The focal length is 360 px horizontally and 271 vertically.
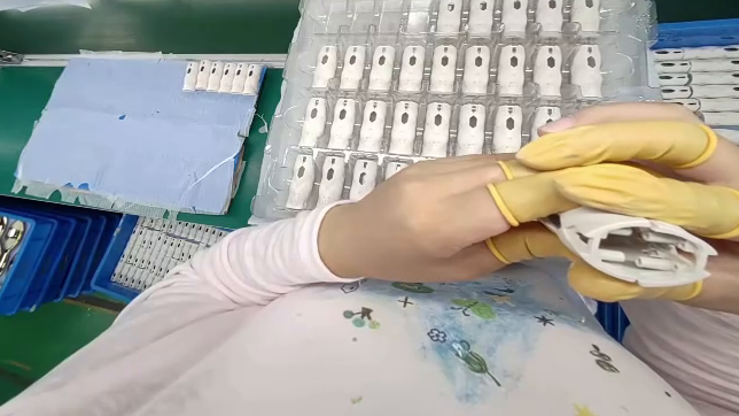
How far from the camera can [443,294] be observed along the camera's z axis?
28.0 cm

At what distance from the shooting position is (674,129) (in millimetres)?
128

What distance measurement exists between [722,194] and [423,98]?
0.301m

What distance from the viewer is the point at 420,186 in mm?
162

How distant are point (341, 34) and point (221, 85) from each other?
329mm

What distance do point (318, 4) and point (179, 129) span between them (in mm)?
412

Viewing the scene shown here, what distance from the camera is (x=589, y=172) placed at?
117 millimetres

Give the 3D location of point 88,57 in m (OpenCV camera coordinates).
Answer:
(-0.630, -0.428, 0.647)

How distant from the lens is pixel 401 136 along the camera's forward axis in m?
0.387

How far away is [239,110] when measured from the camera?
604 mm

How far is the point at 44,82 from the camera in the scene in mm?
721

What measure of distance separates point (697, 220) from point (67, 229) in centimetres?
158.9

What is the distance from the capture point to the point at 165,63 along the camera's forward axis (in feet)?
2.036

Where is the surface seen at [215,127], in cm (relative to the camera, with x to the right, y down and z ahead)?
(-28.5, -19.1, 61.4)

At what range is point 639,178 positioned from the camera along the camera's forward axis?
117mm

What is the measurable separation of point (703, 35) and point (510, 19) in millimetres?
364

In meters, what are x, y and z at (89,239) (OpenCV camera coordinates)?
(-1.053, 0.165, 1.318)
